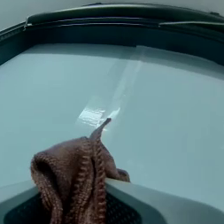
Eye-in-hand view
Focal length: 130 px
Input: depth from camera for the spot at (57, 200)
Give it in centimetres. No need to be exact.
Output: 7 cm
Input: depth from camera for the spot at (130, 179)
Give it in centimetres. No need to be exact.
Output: 13 cm
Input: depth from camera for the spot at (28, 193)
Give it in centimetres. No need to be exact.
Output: 6 cm
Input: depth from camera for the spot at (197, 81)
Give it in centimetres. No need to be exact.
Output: 26 cm
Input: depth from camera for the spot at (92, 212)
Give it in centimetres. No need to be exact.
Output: 7 cm
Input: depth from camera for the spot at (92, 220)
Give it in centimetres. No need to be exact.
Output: 7 cm
